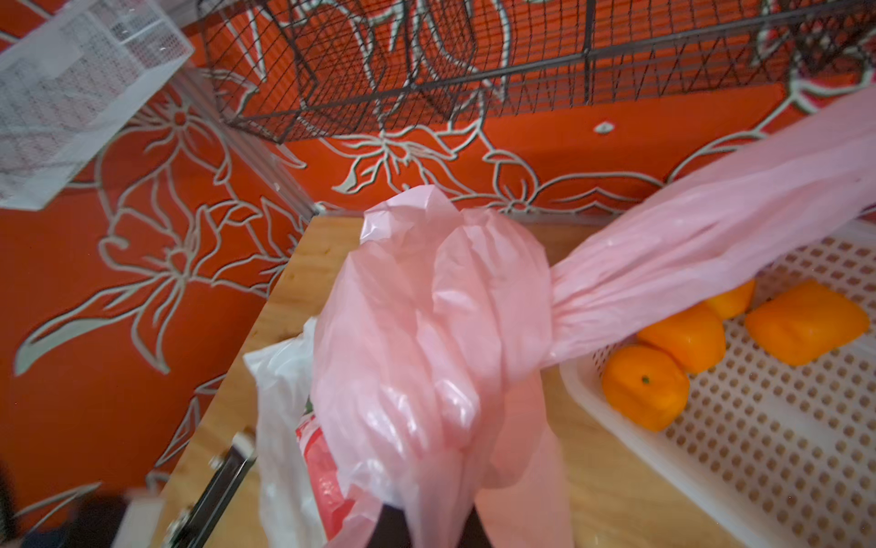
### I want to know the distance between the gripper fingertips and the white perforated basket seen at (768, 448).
38.2 cm

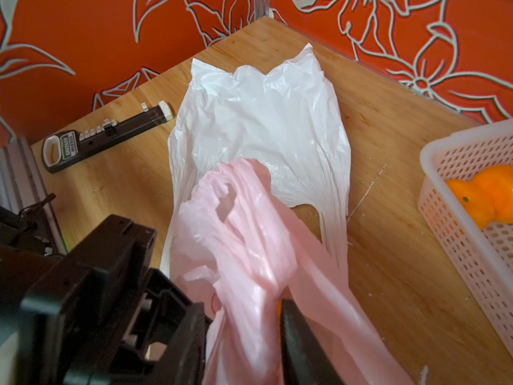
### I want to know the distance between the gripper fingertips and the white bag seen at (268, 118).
42.3 cm

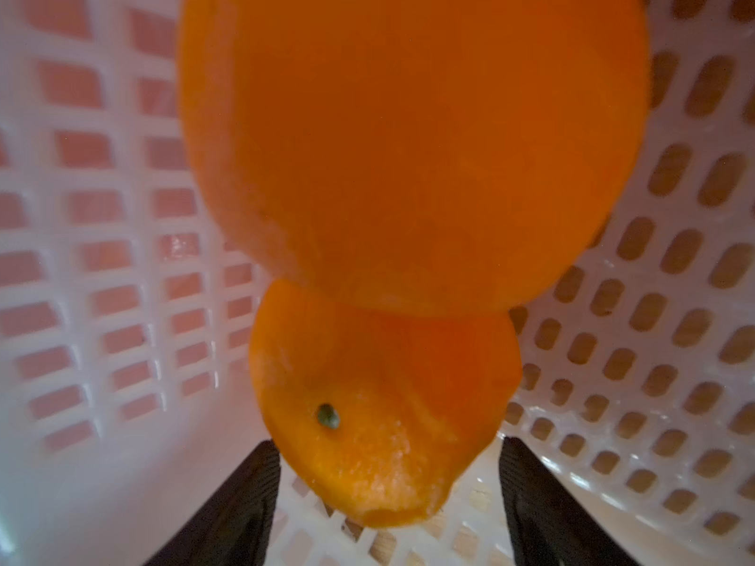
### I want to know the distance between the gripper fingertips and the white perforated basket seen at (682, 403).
8.0 cm

